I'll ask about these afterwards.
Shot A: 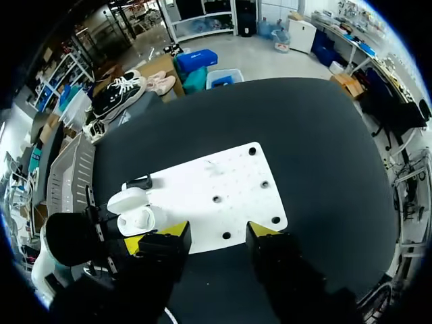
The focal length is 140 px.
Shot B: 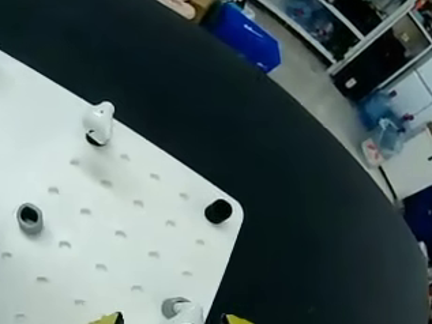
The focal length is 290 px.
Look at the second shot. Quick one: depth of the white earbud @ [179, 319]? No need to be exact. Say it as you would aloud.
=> ten centimetres
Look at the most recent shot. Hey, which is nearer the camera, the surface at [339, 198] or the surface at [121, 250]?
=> the surface at [121, 250]
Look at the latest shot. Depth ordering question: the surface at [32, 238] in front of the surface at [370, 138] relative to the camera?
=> yes
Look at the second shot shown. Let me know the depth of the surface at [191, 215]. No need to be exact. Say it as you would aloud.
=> sixteen centimetres
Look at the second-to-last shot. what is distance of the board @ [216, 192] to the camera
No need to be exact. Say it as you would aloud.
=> twenty-three centimetres
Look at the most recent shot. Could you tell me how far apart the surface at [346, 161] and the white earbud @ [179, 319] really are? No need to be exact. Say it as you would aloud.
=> twenty-nine centimetres
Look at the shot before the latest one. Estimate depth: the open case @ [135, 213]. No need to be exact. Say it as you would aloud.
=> eleven centimetres
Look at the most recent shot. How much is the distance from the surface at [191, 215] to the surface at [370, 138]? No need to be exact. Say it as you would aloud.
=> two hundred thirty-seven centimetres
